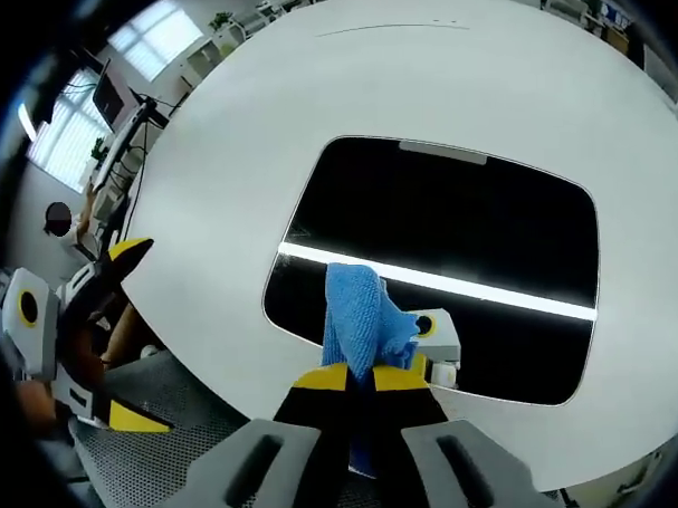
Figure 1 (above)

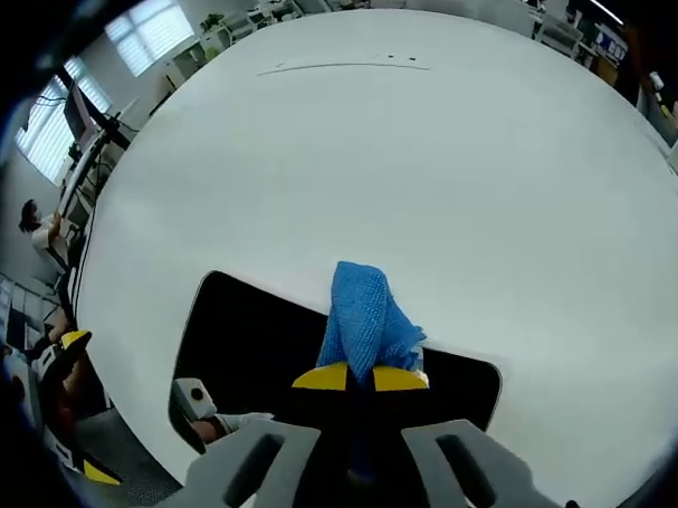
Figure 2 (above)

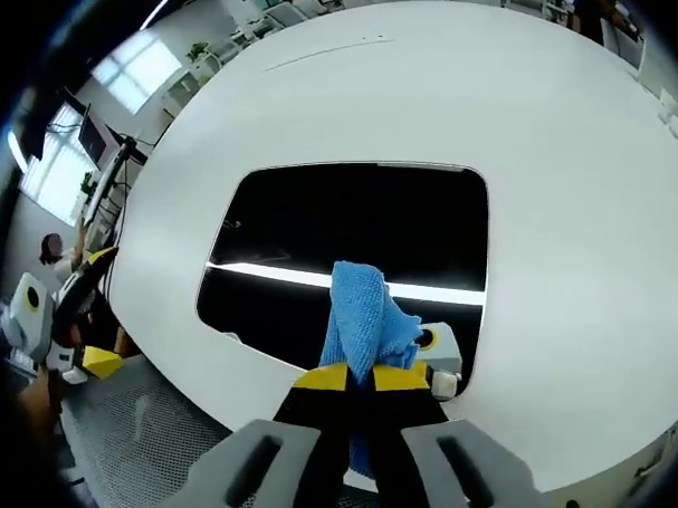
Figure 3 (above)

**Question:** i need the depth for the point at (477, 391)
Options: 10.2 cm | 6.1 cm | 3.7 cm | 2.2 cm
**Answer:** 10.2 cm

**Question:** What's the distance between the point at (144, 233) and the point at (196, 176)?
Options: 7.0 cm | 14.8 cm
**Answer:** 14.8 cm

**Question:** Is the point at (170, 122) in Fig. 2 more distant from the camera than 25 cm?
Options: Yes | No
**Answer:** Yes

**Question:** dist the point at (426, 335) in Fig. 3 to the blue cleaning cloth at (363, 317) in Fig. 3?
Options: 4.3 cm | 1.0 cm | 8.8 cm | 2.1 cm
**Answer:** 4.3 cm

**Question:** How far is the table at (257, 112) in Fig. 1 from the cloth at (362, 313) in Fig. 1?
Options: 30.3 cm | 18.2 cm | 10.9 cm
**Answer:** 30.3 cm

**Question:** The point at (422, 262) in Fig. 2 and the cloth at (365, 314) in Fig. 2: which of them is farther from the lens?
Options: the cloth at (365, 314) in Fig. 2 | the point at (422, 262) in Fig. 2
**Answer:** the point at (422, 262) in Fig. 2

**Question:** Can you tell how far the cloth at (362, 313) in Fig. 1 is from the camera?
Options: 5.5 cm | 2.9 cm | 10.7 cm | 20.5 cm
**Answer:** 10.7 cm

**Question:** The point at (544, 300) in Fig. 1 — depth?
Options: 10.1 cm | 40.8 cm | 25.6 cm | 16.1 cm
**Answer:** 10.1 cm

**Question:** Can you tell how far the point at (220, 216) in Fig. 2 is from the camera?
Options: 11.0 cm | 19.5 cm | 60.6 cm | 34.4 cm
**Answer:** 19.5 cm

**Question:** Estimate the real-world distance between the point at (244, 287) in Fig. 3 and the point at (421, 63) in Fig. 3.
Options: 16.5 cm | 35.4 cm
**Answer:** 35.4 cm

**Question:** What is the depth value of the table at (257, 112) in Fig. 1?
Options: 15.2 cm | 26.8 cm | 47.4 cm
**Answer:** 26.8 cm

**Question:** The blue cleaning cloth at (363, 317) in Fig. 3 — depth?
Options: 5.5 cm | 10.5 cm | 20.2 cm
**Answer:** 10.5 cm

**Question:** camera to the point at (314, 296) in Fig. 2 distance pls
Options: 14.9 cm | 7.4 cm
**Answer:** 14.9 cm

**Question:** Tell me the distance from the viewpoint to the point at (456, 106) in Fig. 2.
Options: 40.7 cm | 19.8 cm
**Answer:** 19.8 cm

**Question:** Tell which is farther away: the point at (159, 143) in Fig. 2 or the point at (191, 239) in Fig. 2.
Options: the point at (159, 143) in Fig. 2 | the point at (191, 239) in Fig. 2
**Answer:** the point at (159, 143) in Fig. 2

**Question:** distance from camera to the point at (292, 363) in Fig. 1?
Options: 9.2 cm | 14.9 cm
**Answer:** 14.9 cm

